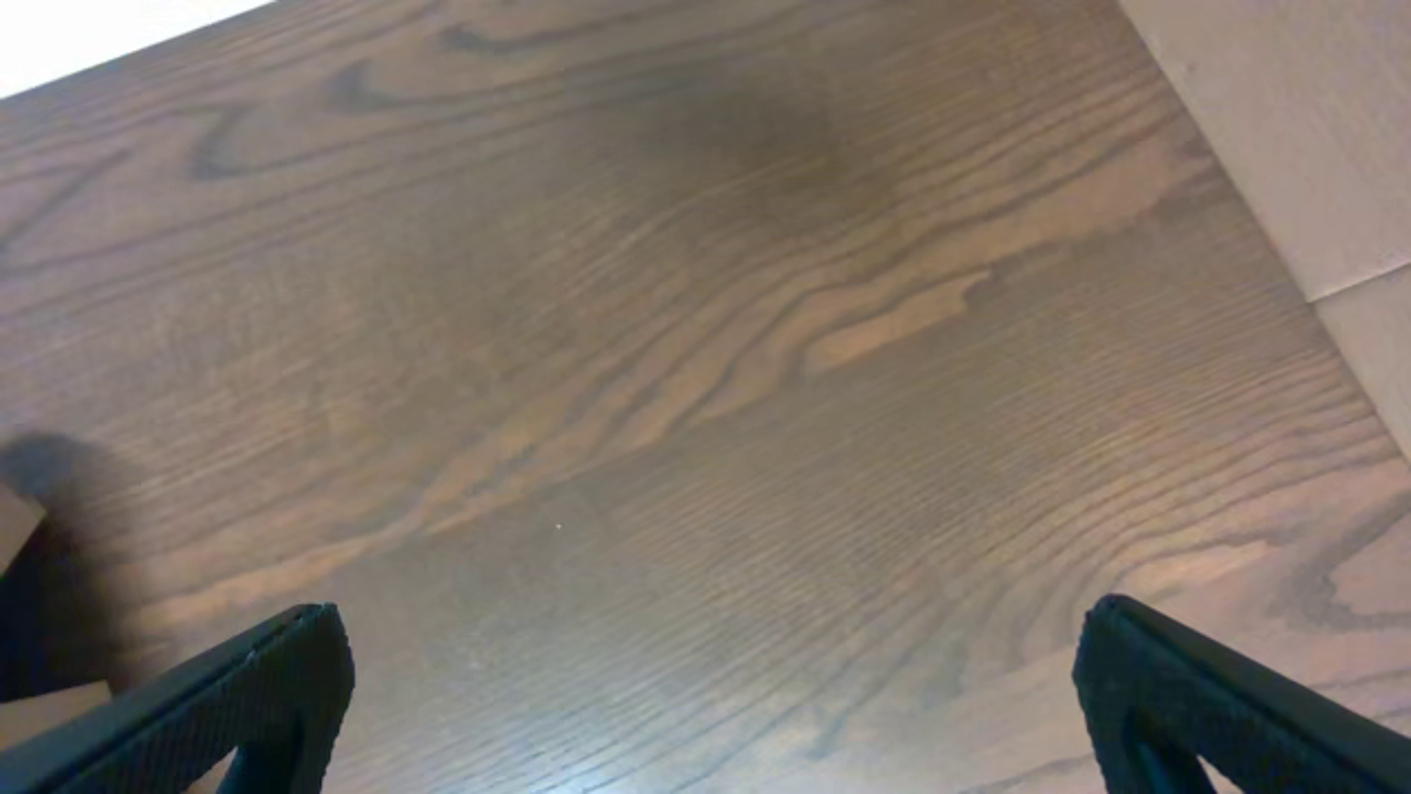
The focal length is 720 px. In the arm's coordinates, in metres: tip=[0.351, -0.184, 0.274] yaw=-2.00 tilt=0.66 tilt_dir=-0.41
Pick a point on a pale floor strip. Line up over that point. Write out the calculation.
Pale floor strip: at (1301, 133)
Going straight down, the gripper lands at: (708, 586)
Offset right in the image ≈ 0.306 m
Offset up in the image ≈ 0.230 m
Image right, in the arm's axes = (cos(yaw), sin(yaw)) = (cos(-2.00), sin(-2.00)) = (-0.416, -0.909)
Image up, in the arm's axes = (-sin(yaw), cos(yaw)) = (0.909, -0.416)
Move = offset right × image right + offset up × image up = 0.306 × (-0.416, -0.909) + 0.230 × (0.909, -0.416) = (0.082, -0.374) m
New position = tip + move = (0.351, -0.184) + (0.082, -0.374) = (0.433, -0.558) m
Length of the move = √(0.082² + (-0.374)²) = 0.383 m
Lined up before moving (within 0.02 m)? 0.383 ≥ 0.02, so no
